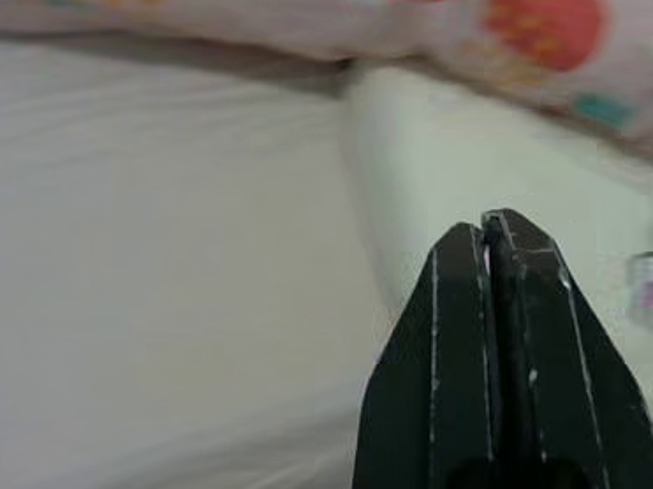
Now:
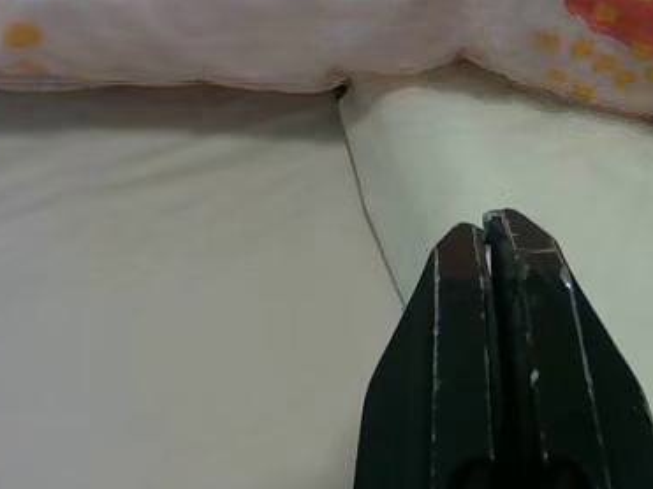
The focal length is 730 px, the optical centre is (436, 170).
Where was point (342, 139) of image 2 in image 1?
[337, 98]
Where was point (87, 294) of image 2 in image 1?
[159, 167]
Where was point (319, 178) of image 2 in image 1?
[321, 119]
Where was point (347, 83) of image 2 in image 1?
[348, 60]
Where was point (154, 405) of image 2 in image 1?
[192, 236]
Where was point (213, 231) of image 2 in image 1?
[246, 141]
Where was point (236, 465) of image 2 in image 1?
[238, 276]
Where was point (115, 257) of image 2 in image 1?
[180, 148]
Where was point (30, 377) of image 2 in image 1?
[118, 210]
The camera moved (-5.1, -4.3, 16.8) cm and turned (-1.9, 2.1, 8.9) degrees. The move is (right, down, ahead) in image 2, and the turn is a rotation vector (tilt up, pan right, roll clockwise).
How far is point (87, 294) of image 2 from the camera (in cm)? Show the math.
In image 1: (159, 167)
Lens distortion: small
With the camera's turn undone = (159, 167) rotated by (1.9, -2.1, -8.9) degrees = (129, 188)
Shift in y = 188 − 294 = -106 px
Pixels from centre = 188 − 170 = 18 px
Depth = (focal length × move down − pixels from centre × move ahead) ÷ shift = (730 × (-4.3) − 18 × 16.8) ÷ (-106) = (-3139 − 302.4) ÷ (-106) = -3441.4 ÷ (-106) = 32.5 cm
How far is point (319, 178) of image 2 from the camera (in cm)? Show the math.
In image 1: (321, 119)
Lens distortion: small
With the camera's turn undone = (321, 119) rotated by (1.9, -2.1, -8.9) degrees = (285, 115)
Shift in y = 115 − 178 = -63 px
Pixels from centre = 115 − 170 = -55 px
Depth = (focal length × move down − pixels from centre × move ahead) ÷ shift = (730 × (-4.3) − (-55) × 16.8) ÷ (-63) = (-3139 − (-924)) ÷ (-63) = -2215 ÷ (-63) = 35.2 cm
